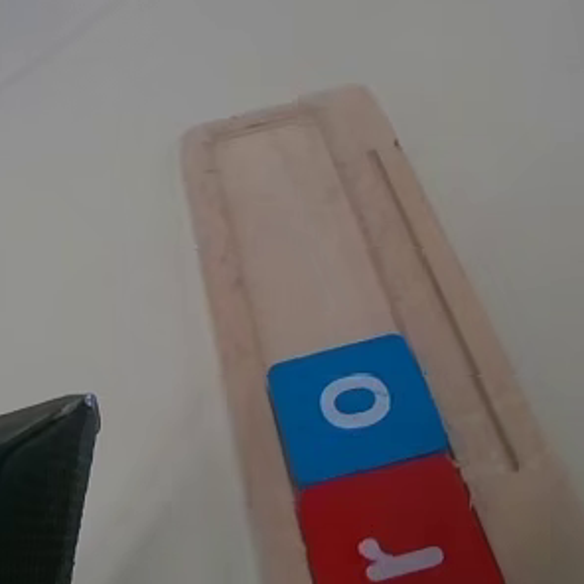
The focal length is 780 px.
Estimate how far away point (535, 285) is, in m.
0.18
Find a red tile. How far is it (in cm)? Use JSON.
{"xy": [401, 561], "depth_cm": 13.0}
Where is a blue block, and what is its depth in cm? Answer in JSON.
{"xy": [352, 407], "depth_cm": 15.1}
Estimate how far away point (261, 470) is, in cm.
15.6
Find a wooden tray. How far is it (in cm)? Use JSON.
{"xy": [326, 253], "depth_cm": 19.6}
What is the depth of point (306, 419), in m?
0.15
